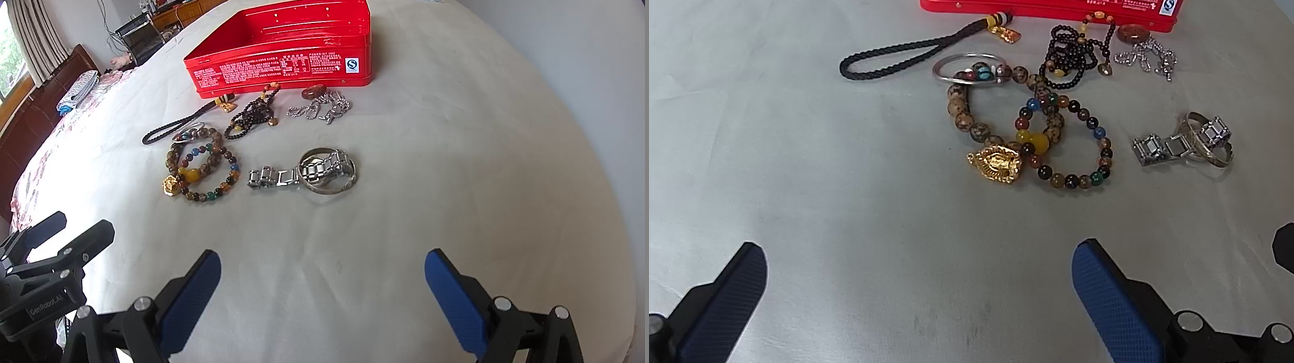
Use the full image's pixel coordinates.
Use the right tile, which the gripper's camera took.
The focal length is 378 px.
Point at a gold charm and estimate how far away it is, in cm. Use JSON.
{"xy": [997, 166], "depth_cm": 19.8}
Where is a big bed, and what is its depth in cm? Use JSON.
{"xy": [736, 85], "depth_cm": 25.2}
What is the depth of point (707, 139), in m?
0.22
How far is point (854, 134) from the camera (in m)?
0.22
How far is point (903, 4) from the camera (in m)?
0.31
